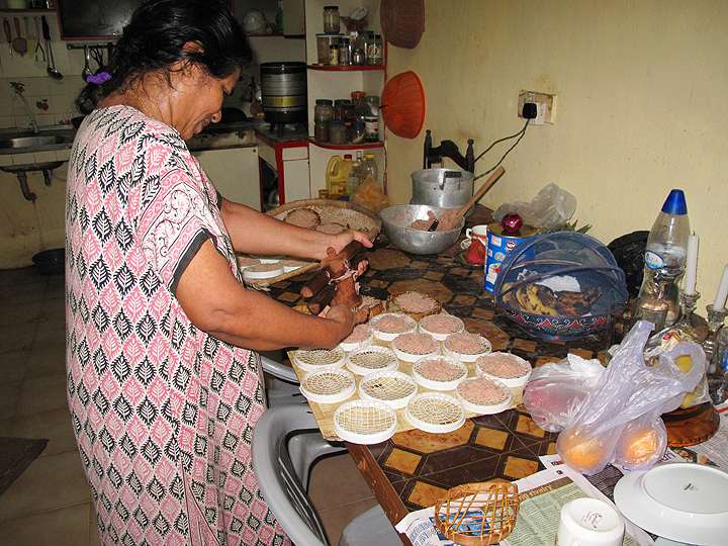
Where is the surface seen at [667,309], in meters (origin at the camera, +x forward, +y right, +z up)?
(1.35, 0.80, -0.10)

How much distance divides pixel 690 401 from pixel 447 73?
2192mm

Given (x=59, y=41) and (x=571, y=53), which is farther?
(x=59, y=41)

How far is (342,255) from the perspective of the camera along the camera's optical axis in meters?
1.38

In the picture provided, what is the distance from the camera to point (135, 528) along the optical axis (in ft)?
3.66

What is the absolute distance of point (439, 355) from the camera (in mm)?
1345

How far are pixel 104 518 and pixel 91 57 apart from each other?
450 cm

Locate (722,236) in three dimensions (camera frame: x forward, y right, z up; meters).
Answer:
(1.45, 1.01, 0.10)

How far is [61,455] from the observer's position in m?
2.39

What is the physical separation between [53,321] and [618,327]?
360cm

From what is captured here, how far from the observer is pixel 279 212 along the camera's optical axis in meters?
2.24

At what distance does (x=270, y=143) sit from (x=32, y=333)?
2070mm

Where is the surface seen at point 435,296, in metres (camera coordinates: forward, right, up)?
(1.70, 0.24, -0.08)

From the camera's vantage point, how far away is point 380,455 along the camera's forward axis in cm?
101

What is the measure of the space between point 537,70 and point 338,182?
1916mm

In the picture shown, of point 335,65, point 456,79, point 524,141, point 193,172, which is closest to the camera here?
point 193,172

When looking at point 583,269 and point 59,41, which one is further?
point 59,41

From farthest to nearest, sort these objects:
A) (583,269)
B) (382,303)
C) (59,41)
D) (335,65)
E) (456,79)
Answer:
1. (59,41)
2. (335,65)
3. (456,79)
4. (382,303)
5. (583,269)

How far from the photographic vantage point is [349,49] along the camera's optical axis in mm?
3457

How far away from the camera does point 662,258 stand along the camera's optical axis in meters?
1.37

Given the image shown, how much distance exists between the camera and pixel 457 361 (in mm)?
1310

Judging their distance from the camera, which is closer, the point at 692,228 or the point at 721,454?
the point at 721,454

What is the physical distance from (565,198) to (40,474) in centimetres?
253
